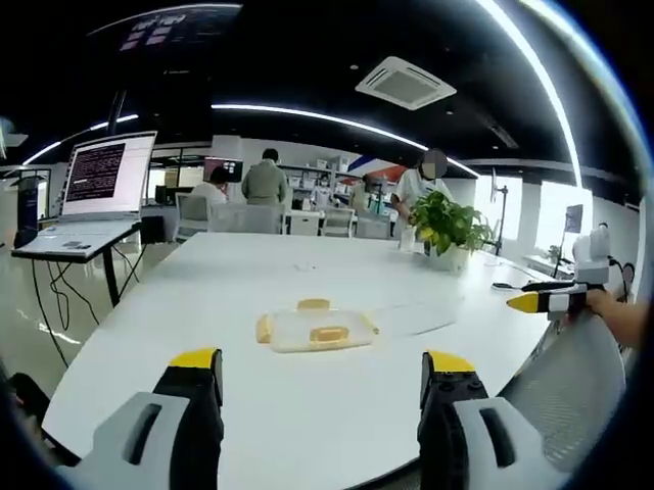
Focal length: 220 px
the surface at column 212, row 312 distance to camera:
0.4 m
Euclidean the surface at column 485, row 156–the surface at column 269, row 95:
5.4 m
line length the surface at column 463, row 103 to the surface at column 342, row 255:
3.5 m
greater camera distance (the surface at column 269, row 95, the surface at column 409, row 154):
the surface at column 409, row 154
depth reading for the surface at column 342, row 255:
0.9 m
extra depth of the surface at column 485, row 156 over the surface at column 395, row 91:
1.9 m
real distance the surface at column 212, row 312 to the surface at column 395, row 91:
3.2 m
the surface at column 463, row 103 distance from lens:
2.3 m
